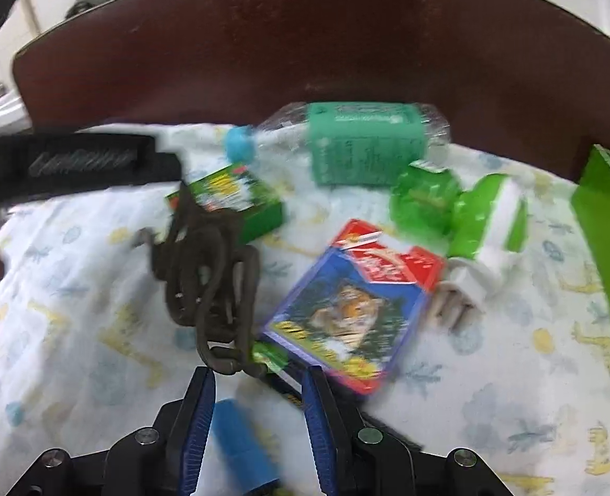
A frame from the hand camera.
How far off is the spot at pixel x=461, y=377 from whoever took this picture, in centimeters? No need to be exact. -> 13
Depth-wise, the blue-capped black marker near x=258, y=469 or the spot at pixel x=531, y=328: which comes first? -> blue-capped black marker near x=258, y=469
For this image, determine the depth of the spot at pixel x=507, y=312. Give it in centimeters. No need to be exact. -> 16
Give an estimate of the distance between the spot at pixel x=531, y=328 and the blue-capped black marker near x=258, y=469. Give it in centimeters. No need to be exact. -> 16
How far from the spot at pixel x=434, y=338 is the spot at pixel x=414, y=445, in centimeters? No need to be exact. -> 5
What's the distance to the spot at pixel x=291, y=310 from the camera position, in centimeters? No need to be exact. -> 14
